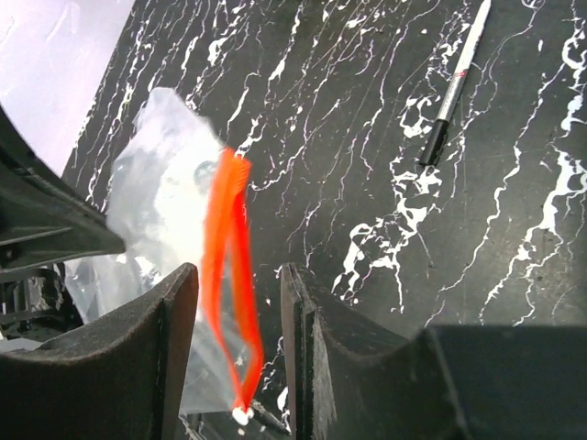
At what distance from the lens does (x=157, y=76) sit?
606 mm

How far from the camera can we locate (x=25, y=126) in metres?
0.645

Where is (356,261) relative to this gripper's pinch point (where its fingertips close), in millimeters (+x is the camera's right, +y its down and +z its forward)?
(80, 22, 241)

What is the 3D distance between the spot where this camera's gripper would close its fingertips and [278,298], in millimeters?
282

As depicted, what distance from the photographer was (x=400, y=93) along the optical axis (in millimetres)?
401

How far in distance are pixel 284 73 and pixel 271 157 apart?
0.345 ft

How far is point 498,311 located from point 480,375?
33.0 cm

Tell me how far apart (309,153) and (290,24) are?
178 mm

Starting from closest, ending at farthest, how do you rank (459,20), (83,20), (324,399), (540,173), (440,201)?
(324,399) < (540,173) < (440,201) < (459,20) < (83,20)

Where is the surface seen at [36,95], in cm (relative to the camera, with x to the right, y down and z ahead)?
(-43.9, -21.2, 64.1)

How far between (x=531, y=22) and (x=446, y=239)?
7.84 inches

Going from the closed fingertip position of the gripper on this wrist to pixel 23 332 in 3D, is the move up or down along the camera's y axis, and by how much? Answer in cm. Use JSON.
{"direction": "down", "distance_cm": 11.2}

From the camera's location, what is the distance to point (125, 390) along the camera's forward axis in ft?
0.203

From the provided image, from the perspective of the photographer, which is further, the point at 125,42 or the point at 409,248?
the point at 125,42

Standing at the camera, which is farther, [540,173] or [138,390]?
[540,173]

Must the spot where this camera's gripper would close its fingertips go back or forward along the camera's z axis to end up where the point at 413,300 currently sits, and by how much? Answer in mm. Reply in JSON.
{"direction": "forward", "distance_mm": 208}

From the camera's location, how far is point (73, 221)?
24.0 centimetres

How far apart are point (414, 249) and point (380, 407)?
332 mm

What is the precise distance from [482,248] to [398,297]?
0.264ft

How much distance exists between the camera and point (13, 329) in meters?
0.424

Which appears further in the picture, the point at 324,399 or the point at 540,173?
the point at 540,173

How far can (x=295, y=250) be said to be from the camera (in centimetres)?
42.4

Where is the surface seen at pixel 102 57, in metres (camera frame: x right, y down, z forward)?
(-0.348, -0.296, 0.694)

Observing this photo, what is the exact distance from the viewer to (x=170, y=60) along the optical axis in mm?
599

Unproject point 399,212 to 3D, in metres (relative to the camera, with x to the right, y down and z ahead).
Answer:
(0.097, -0.007, 0.378)

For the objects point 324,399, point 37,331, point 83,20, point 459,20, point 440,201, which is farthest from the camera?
point 83,20

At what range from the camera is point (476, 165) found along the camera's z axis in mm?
354
